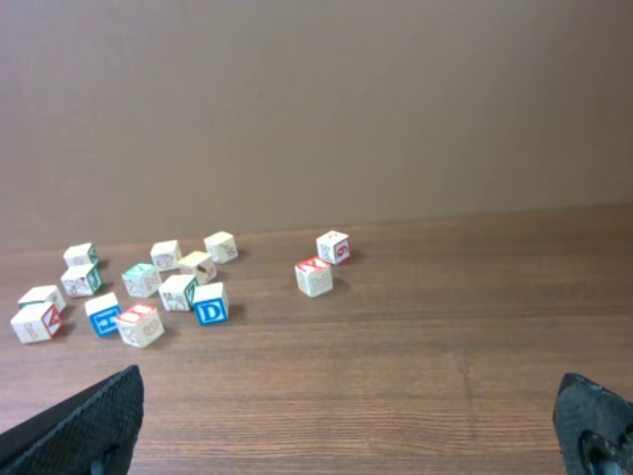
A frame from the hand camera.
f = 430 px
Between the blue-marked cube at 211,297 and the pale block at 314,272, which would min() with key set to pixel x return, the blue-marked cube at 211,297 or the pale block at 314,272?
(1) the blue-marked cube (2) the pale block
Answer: (1)
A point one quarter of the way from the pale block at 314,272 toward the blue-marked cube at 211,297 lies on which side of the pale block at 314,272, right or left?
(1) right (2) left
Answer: (2)
